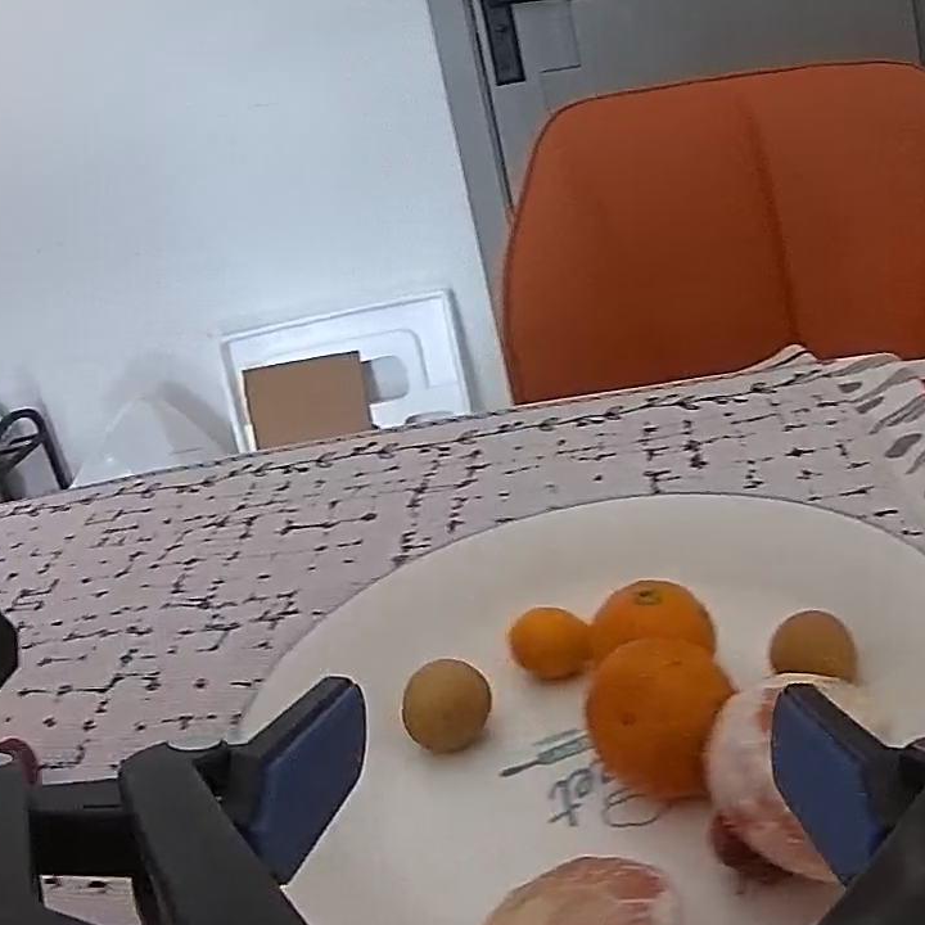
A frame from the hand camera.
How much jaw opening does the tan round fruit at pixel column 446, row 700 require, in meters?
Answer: 0.027 meters.
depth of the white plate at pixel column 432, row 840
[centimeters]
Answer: 24.6 centimeters.
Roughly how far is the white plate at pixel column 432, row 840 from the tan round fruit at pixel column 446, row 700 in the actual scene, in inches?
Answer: 1.8 inches.
